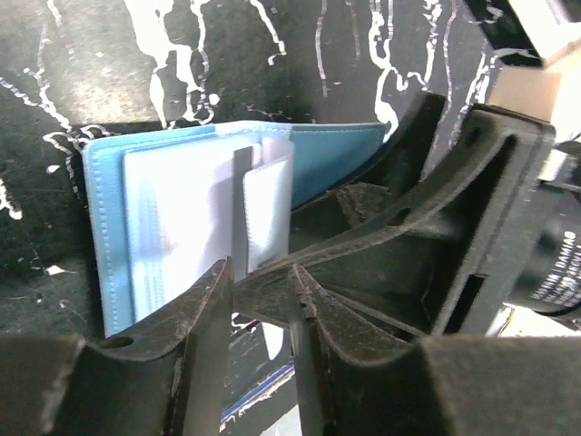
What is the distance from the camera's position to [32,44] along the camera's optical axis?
120 mm

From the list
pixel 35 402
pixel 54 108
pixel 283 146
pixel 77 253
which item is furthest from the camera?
pixel 283 146

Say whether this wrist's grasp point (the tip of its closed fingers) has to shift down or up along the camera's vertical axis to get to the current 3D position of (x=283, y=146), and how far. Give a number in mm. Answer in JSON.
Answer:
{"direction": "up", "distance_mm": 52}

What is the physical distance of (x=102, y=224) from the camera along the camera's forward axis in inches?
5.84

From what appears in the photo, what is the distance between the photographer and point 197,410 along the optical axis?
0.075 m

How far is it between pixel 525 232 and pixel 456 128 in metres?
0.223

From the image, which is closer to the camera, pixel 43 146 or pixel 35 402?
pixel 35 402

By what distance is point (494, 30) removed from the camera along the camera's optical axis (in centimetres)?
16.6

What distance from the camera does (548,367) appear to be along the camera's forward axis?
3.4 centimetres

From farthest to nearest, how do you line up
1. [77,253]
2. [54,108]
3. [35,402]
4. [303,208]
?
[303,208], [77,253], [54,108], [35,402]

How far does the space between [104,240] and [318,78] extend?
13.4cm

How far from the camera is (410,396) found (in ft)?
0.120

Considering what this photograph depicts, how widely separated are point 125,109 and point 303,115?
97 mm

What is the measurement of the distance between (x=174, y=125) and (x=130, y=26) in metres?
0.041

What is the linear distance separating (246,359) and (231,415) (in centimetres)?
4.8

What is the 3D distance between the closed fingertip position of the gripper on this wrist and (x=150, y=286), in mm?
58

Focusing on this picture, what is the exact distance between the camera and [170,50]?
15.1cm

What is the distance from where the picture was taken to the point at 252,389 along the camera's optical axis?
289 mm

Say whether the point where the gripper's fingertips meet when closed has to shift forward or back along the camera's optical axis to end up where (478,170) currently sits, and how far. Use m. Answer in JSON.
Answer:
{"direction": "back", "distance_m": 0.029}

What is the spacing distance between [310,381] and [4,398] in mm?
59

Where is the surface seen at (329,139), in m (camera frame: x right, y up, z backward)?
(0.019, 0.039, -0.199)

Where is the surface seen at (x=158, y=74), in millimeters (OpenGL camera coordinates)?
(-52, 57, -151)

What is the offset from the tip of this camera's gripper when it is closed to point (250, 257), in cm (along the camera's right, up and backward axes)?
(-0.5, 0.2, -1.8)

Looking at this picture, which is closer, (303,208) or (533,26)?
(533,26)

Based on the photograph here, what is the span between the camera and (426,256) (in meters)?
0.147

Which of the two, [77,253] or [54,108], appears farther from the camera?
[77,253]

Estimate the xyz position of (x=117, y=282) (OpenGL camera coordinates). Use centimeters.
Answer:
(-7.3, -2.7, -16.0)
